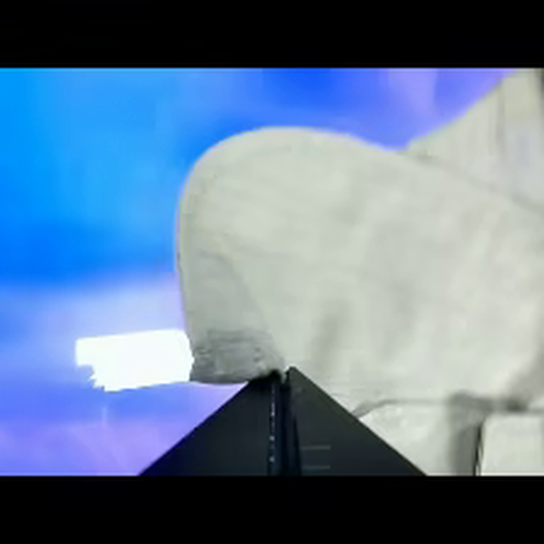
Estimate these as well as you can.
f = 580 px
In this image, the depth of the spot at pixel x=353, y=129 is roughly 8.2 in.
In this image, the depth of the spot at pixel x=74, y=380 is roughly 7.1 in.
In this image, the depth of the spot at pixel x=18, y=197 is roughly 6.3 in.
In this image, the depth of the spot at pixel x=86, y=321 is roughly 7.0 in.
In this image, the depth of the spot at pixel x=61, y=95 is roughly 6.2 in.
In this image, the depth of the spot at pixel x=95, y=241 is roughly 6.8 in.
